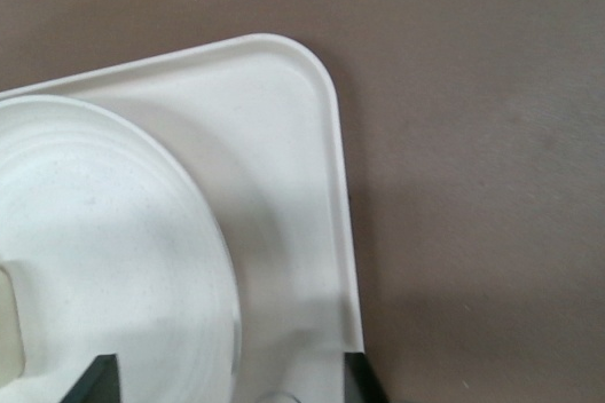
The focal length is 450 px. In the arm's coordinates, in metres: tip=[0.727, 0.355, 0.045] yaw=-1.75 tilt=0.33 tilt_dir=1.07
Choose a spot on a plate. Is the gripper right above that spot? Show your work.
Plate: pixel (47, 189)
Where the gripper would land: (264, 334)
Offset right in the picture ≈ -0.118 m
Offset up in the picture ≈ 0.069 m
Picture right, in the arm's axes = (cos(yaw), sin(yaw)) = (cos(-1.75), sin(-1.75)) = (-0.178, -0.984)
Picture up, in the arm's axes = (-sin(yaw), cos(yaw)) = (0.984, -0.178)
Move = offset right * picture right + offset up * picture up = -0.118 * (-0.178, -0.984) + 0.069 * (0.984, -0.178) = (0.089, 0.104) m
Goal = tip + move = (0.727, 0.355) + (0.089, 0.104) = (0.816, 0.459) m
Length of the move = sqrt(0.089^2 + 0.104^2) = 0.137 m
Lined up (within 0.02 m)? 0.137 >= 0.02, so no
